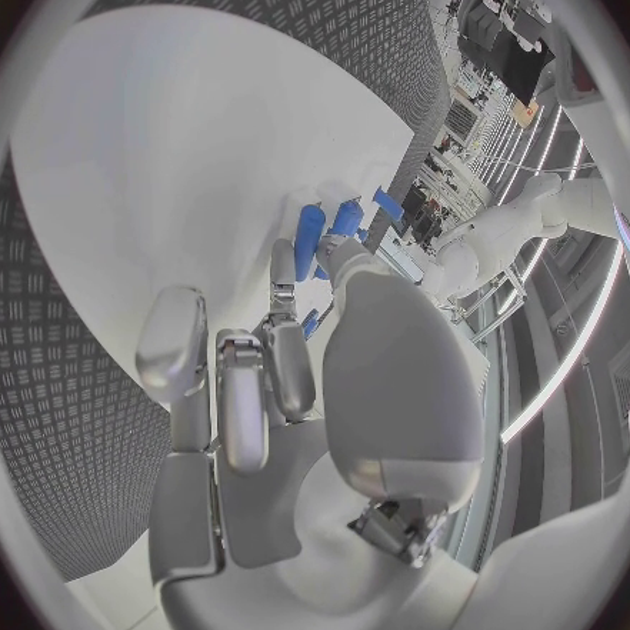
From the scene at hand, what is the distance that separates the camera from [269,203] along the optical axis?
0.096 m

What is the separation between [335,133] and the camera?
0.101 metres

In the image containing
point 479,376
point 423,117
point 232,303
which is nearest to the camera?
point 232,303

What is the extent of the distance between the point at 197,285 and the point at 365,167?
0.168 metres

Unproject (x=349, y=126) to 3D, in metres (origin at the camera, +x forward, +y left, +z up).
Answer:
(0.107, -0.024, 0.105)

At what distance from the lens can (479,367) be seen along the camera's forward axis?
972 millimetres

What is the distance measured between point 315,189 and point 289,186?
0.091 ft

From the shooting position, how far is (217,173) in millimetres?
62

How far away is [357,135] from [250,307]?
0.136 metres

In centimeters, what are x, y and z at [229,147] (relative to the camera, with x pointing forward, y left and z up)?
(5.9, 3.3, 5.1)

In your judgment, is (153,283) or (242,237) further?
(242,237)

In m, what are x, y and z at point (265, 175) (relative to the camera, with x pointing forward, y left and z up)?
(0.081, 0.024, 0.054)

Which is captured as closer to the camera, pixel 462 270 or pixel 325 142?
pixel 325 142

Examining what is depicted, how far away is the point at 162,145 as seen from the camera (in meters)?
0.038

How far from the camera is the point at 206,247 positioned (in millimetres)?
78

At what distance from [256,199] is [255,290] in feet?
0.190

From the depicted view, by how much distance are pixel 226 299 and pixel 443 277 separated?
361mm

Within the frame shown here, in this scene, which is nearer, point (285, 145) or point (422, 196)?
point (285, 145)

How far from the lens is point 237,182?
0.072 metres

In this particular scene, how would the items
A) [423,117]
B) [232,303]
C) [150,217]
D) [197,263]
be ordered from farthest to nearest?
[423,117] > [232,303] > [197,263] > [150,217]

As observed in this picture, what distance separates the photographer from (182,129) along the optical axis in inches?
1.59

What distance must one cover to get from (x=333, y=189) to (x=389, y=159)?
0.135 metres

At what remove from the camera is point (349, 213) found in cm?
13.4
